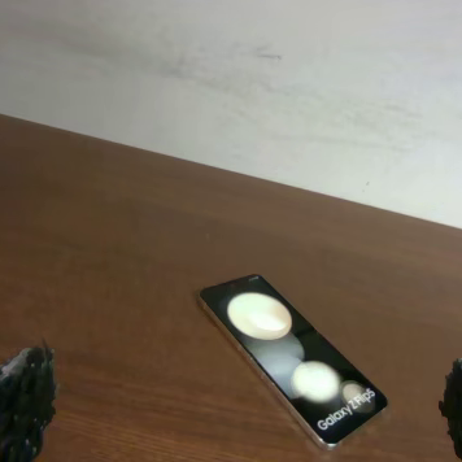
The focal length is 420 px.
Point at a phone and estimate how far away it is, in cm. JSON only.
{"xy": [330, 396], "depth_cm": 30.4}
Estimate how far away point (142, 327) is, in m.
0.326
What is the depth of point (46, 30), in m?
0.548
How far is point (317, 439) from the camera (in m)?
0.275
